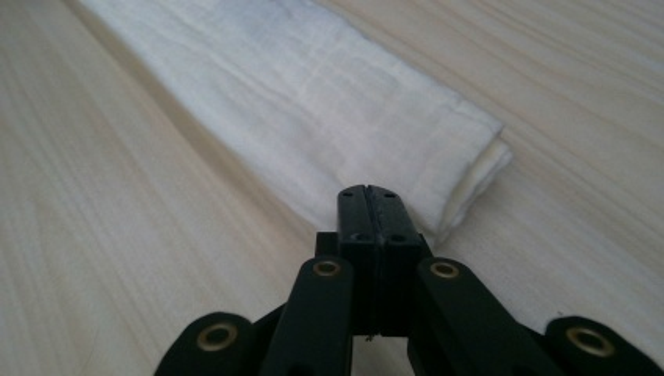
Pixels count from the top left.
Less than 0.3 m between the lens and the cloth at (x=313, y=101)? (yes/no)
yes
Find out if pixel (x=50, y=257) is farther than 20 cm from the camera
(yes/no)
no
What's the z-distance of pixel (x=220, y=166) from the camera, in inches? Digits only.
5.3
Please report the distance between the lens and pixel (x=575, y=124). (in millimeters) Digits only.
127
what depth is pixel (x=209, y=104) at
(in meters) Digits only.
0.146
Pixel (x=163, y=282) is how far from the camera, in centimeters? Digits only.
11.8
